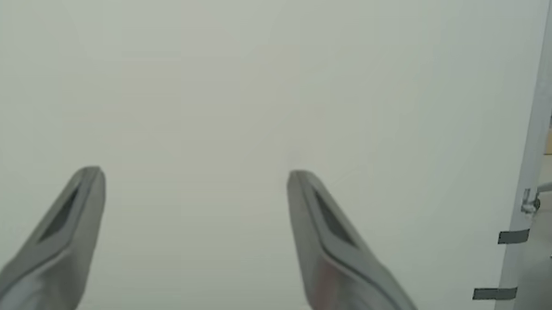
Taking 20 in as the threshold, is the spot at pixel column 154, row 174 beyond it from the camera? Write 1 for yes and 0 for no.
1
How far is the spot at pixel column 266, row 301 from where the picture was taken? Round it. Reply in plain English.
Close to 28 in.
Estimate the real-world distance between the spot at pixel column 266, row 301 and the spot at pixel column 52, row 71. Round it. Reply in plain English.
About 18 in, straight-line.
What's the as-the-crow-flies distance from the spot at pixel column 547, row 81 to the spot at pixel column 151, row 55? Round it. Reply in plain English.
Around 21 in.
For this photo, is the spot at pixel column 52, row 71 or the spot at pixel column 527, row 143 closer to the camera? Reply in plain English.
That's the spot at pixel column 52, row 71.
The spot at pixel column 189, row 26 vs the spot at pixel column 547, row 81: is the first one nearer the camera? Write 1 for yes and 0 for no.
1
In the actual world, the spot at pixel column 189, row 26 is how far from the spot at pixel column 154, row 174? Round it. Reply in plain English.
Close to 9 in.
